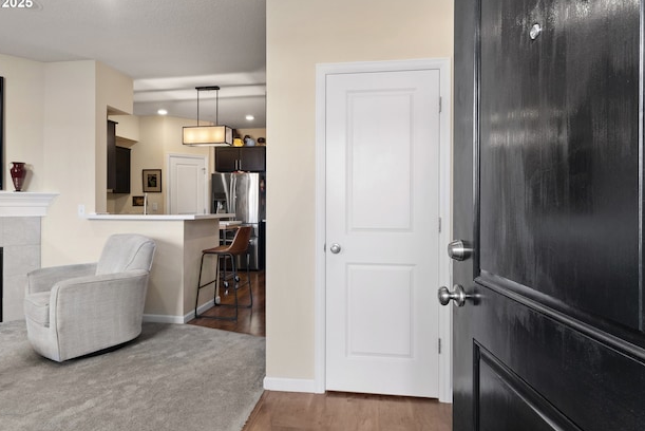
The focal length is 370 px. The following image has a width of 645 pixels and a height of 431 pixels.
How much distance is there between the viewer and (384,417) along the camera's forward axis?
2.07 m

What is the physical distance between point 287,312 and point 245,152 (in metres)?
5.23

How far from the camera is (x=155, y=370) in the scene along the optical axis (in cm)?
261

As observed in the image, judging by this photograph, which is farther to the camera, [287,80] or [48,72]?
[48,72]

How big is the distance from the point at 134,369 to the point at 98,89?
2958 millimetres

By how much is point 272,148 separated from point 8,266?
334cm

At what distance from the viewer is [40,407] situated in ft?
6.88

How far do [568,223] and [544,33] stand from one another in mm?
289

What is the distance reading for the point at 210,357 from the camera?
285cm

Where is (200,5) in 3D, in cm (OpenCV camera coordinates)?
(-93, -159, 286)

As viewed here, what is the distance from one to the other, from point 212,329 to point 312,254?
1.75 meters

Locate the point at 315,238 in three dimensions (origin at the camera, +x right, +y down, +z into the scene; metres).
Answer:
(-0.05, 0.14, 2.36)

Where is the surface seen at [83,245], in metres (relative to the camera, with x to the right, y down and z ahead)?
(-2.49, 0.31, 3.90)

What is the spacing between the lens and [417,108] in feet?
7.39

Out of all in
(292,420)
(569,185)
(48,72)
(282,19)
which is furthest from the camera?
(48,72)

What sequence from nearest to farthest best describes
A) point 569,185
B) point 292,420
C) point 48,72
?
point 569,185, point 292,420, point 48,72

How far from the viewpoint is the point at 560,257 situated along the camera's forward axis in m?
0.51

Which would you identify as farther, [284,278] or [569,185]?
[284,278]

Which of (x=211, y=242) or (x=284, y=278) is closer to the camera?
(x=284, y=278)

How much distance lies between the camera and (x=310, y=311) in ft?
7.78

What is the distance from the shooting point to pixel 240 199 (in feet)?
22.9

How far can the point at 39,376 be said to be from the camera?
2498 millimetres

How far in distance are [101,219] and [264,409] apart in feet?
9.25
